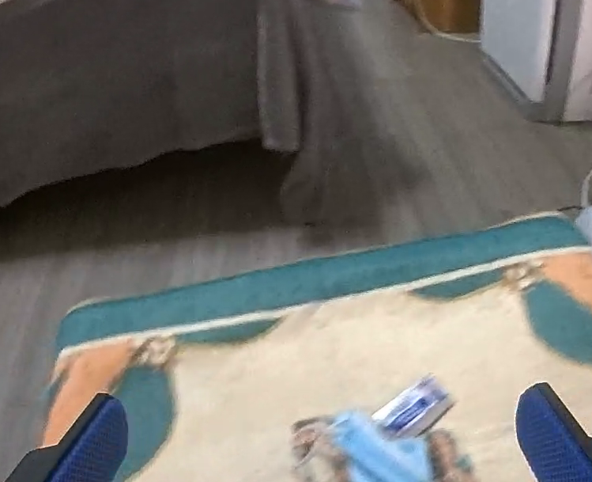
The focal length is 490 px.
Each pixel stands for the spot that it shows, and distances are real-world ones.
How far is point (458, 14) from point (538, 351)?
147.8cm

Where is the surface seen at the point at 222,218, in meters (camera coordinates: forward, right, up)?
(0.898, -0.136, 0.041)

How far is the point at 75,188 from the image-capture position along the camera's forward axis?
41.00 inches

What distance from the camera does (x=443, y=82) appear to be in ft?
4.054

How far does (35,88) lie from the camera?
73.3 centimetres

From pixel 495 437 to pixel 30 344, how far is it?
28.47 inches

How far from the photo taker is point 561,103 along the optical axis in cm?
101.2

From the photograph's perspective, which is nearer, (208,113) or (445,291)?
(445,291)

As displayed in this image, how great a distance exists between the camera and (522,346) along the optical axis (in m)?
0.356

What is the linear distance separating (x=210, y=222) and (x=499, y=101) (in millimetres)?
788

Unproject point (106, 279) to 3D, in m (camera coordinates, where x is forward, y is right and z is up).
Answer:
(0.816, -0.336, -0.066)

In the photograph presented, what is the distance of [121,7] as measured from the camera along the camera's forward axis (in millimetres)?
672

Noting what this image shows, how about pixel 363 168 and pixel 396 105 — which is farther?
pixel 396 105

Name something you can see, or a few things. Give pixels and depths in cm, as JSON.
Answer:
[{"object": "patterned cushion", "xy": [198, 417], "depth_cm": 35.1}]

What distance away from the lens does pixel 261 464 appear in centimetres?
32.1

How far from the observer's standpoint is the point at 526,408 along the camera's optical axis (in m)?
0.100

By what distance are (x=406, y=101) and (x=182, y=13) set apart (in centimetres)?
66.8

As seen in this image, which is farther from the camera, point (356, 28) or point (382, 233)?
point (356, 28)
